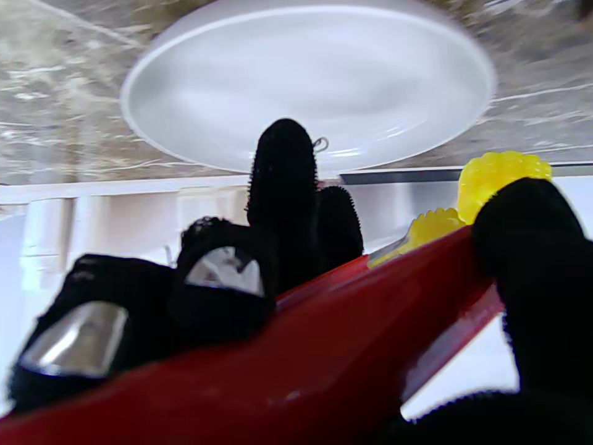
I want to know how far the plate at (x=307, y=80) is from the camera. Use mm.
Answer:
approx. 243 mm
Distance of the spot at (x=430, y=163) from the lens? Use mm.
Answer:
approx. 454 mm
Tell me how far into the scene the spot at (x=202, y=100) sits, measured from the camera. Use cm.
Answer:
approx. 26.1 cm
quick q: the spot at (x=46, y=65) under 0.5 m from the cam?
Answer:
yes
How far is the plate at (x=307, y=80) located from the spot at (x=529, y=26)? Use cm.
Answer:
approx. 13.6 cm
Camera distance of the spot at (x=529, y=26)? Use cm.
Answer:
approx. 20.3 cm
